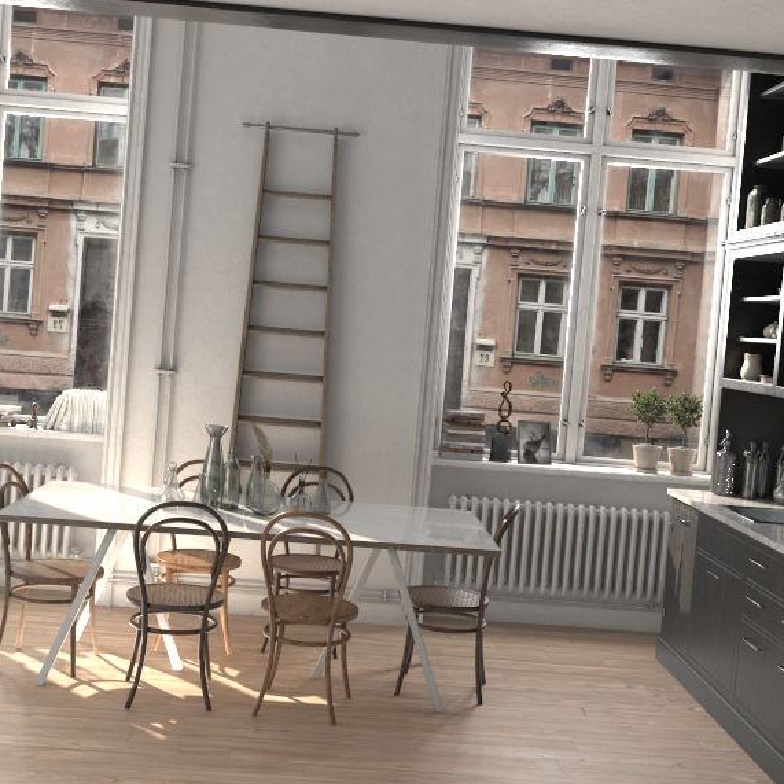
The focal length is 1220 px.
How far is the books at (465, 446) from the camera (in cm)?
731.7
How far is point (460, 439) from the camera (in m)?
7.32
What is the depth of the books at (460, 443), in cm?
733.2
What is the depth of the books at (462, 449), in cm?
731.7
